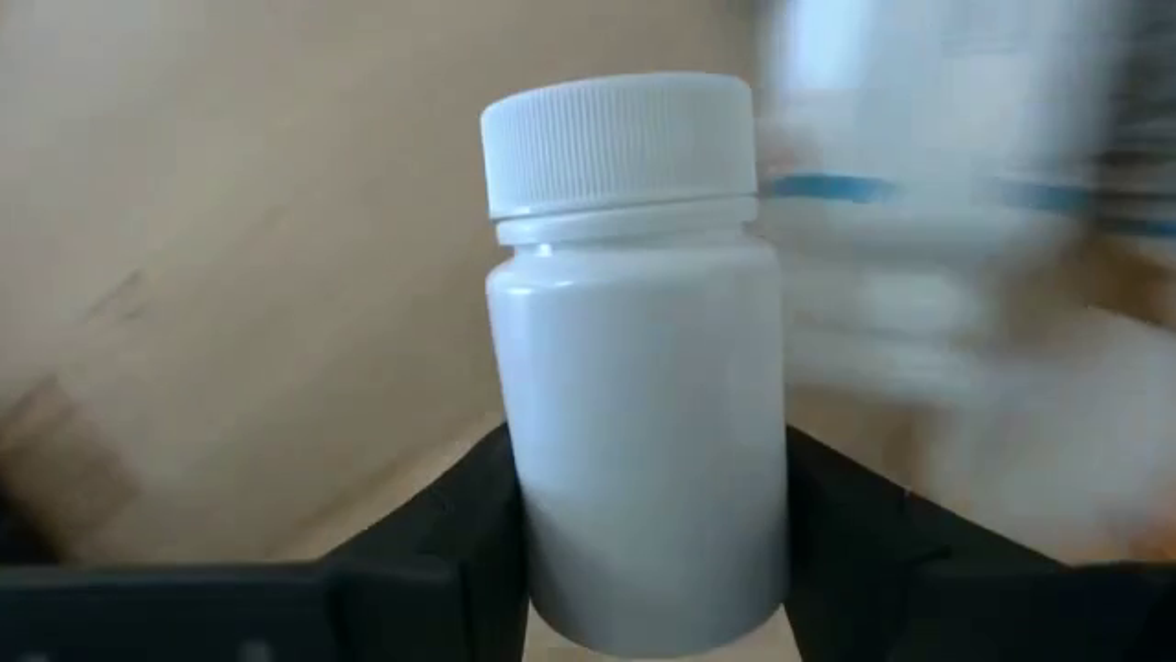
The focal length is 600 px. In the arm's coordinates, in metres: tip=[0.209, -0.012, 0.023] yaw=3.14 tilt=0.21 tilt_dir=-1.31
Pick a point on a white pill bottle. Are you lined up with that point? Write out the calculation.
White pill bottle: at (633, 350)
Where the gripper would land: (648, 441)
Offset right in the picture ~ -0.003 m
Offset up in the picture ~ 0.023 m
Picture right, in the arm's axes = (cos(yaw), sin(yaw)) = (cos(3.14), sin(3.14)) = (-1.000, 0.002)
Picture up, in the arm's axes = (-sin(yaw), cos(yaw)) = (-0.002, -1.000)
Move = offset right * picture right + offset up * picture up = -0.003 * (-1.000, 0.002) + 0.023 * (-0.002, -1.000) = (0.003, -0.023) m
New position = tip + move = (0.209, -0.012) + (0.003, -0.023) = (0.212, -0.035) m
Length of the move = sqrt(0.003**2 + (-0.023)**2) = 0.023 m
Lined up (within 0.02 m)? 0.023 >= 0.02, so no
